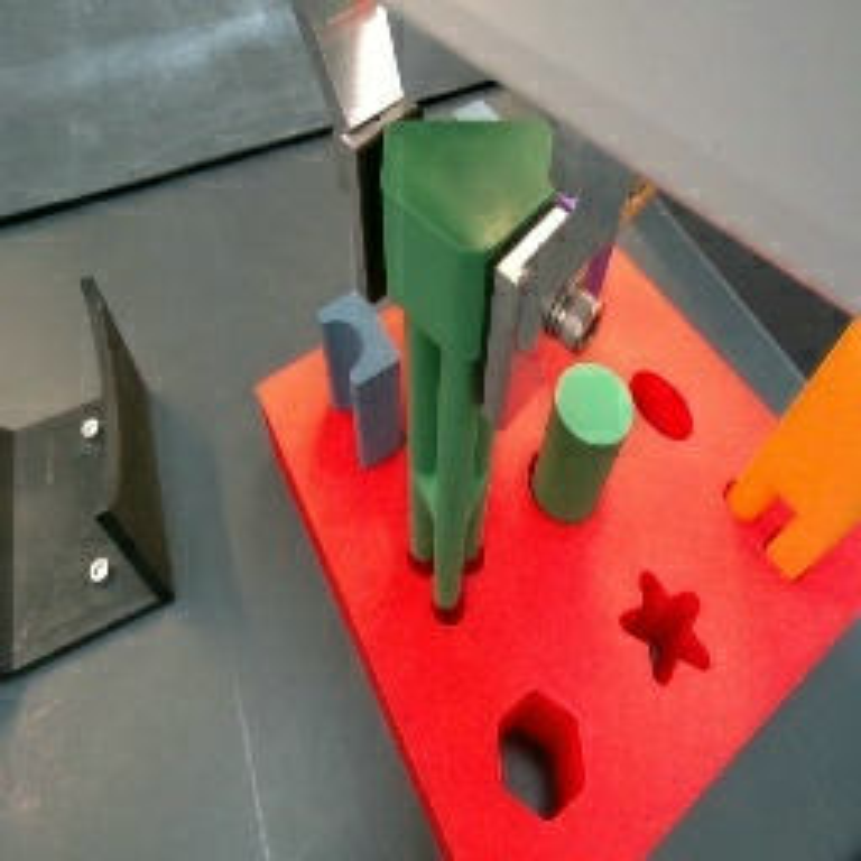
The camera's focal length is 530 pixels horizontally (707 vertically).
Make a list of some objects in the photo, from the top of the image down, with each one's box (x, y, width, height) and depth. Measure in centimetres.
red shape sorter board: [259, 252, 602, 609]; 22.4 cm
black plastic bracket: [0, 279, 175, 400]; 29.4 cm
blue arch block: [316, 293, 88, 174]; 24.2 cm
orange block: [726, 320, 135, 258]; 21.0 cm
green cylinder: [531, 363, 101, 158]; 21.2 cm

